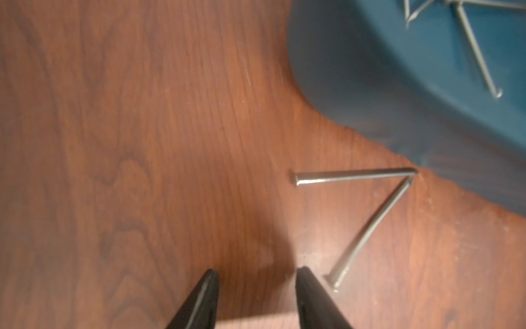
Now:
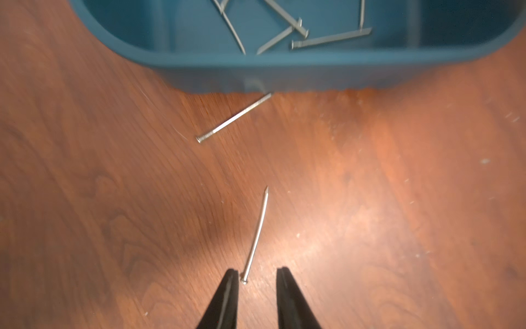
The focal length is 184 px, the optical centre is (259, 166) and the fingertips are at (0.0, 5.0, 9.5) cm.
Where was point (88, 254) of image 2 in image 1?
[63, 266]
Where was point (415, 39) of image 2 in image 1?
out of view
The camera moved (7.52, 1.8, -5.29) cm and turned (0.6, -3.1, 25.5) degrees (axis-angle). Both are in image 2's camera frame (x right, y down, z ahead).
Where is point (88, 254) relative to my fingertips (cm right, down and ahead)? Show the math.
Same point in image 1: (63, 266)
Lens distortion: small
Without the rotation = (63, 266) rotated by (-0.6, 3.1, -25.5) degrees = (140, 334)
Disparity in y = 334 - 254 = 80 px
Pixels from centre = 334 - 166 = 168 px
Depth = (focal length * move down - pixels from centre * move ahead) / disparity = (184 * 1.8 - 168 * (-5.29)) / 80 = (331.2 - (-888.72)) / 80 = 1219.92 / 80 = 15.2 cm
Right of the camera ≈ -14.2 cm
Down from the camera ≈ 6.8 cm
Offset = (right, down, depth) - fingertips = (-14.2, 6.8, 15.2) - (0.0, 5.0, 9.5) = (-14.2, 1.8, 5.7) cm
Is that point where the fingertips would close? no
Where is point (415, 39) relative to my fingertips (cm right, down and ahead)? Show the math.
Same point in image 1: out of view, so can't triangulate
Depth ≈ 15.4 cm
Right of the camera ≈ 13.1 cm
Down from the camera ≈ -10.0 cm
Offset = (right, down, depth) - fingertips = (13.1, -10.0, 15.4) - (0.0, 5.0, 9.5) = (13.1, -15.0, 5.9) cm
Is that point where the fingertips would close? no
